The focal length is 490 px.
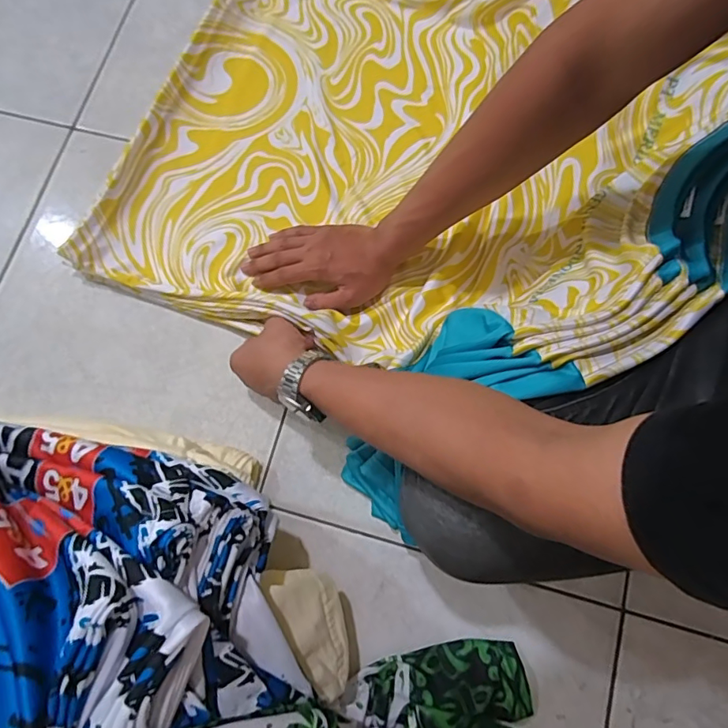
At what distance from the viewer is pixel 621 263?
0.423 m

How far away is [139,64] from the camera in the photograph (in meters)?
0.679

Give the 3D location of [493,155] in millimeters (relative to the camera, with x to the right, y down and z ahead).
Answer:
(110, -176, 407)

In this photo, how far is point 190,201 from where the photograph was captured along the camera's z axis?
622 millimetres

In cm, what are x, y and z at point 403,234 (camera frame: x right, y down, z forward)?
(4.2, -13.4, 50.5)

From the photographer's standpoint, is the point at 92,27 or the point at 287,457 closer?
the point at 287,457

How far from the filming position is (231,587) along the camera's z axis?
0.356m

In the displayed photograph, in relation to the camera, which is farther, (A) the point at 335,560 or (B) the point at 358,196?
(B) the point at 358,196

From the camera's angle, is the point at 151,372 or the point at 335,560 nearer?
the point at 335,560

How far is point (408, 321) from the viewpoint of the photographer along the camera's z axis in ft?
1.796

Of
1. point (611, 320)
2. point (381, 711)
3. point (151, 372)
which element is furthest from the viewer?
point (151, 372)

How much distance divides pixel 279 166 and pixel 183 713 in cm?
56.9

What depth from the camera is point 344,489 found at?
0.535m

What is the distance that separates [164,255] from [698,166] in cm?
57.1

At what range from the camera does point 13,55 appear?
682mm

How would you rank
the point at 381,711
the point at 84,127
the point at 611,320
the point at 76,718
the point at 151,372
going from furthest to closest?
the point at 84,127 → the point at 151,372 → the point at 381,711 → the point at 611,320 → the point at 76,718

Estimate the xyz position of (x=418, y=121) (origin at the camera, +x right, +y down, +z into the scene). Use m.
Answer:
(0.071, -0.313, 0.627)

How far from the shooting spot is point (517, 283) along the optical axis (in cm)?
54.1

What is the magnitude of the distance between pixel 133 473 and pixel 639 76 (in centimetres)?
45.6

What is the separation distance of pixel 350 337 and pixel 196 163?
0.318 m

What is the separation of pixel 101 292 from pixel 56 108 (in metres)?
0.286

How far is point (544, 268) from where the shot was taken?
20.40 inches

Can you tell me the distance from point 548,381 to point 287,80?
1.774 ft
